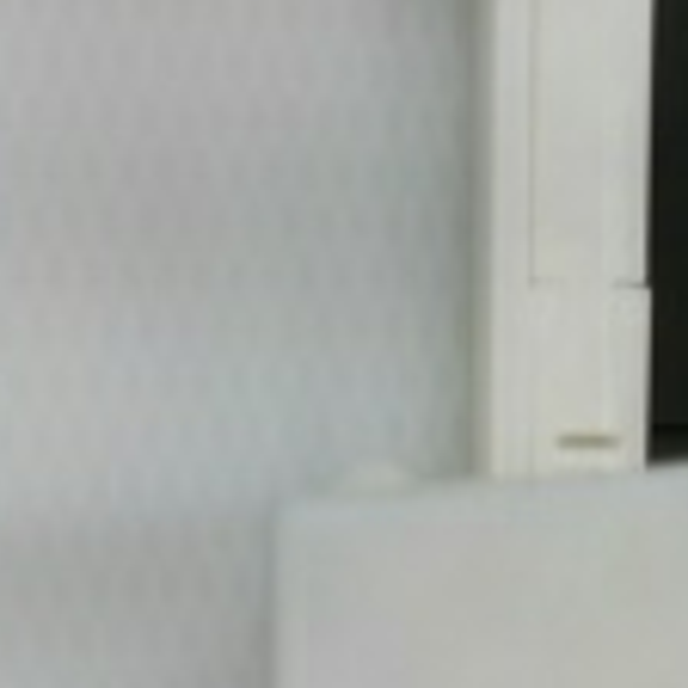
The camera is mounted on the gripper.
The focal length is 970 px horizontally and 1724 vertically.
Query: What distance separates the surface at column 678, row 390 from the camera? No need to be exact.
Result: 0.20 m
Query: How far off is the surface at column 254, row 64 from whoever took this picture? No need to be exact.
Result: 0.19 m
Query: How far is the surface at column 426, row 340 from where the picture was taken? No need to be exact.
Result: 0.19 m
Query: Which one is more in the foreground, the surface at column 304, row 365 or the surface at column 562, row 27?
Result: The surface at column 562, row 27
